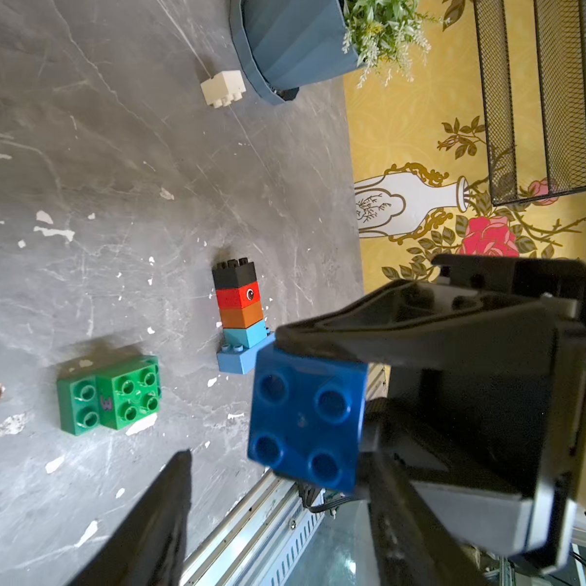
To center the dark blue square lego brick seen at (306,418) on the gripper's axis, what sideways and vertical motion is required? In centimeters, please. Digits only. Positive means right and up. [+0.9, +1.2]
how far is the dark blue square lego brick seen at (306,418) in front of gripper along the direction its pointing
In centimeters, please. Digits only. 0.7
